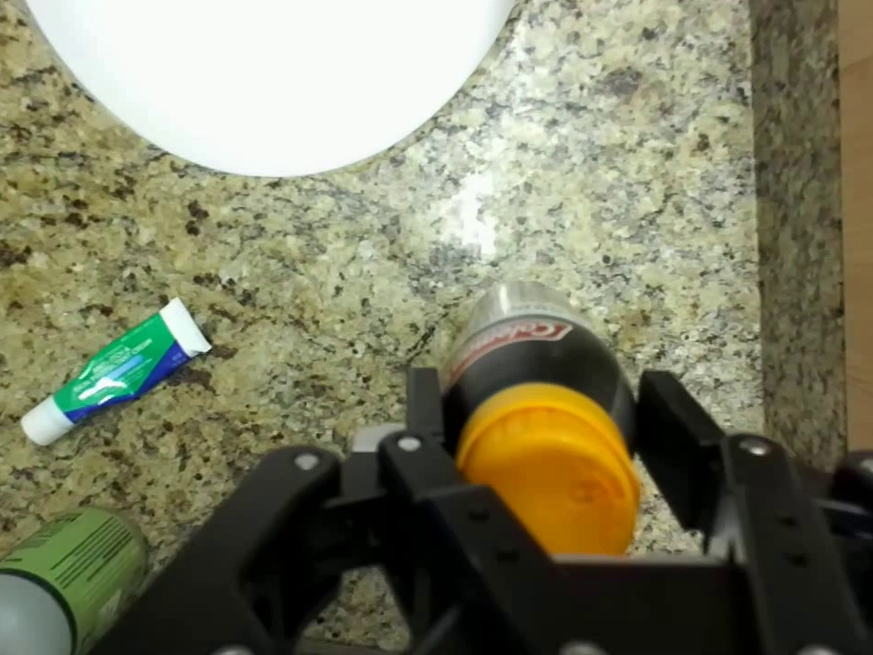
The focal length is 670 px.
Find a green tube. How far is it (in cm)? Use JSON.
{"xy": [115, 374], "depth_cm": 39.8}
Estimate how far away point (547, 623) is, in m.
0.073
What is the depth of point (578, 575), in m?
0.092
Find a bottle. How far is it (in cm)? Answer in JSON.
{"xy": [535, 364], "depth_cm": 15.0}
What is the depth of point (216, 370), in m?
0.416
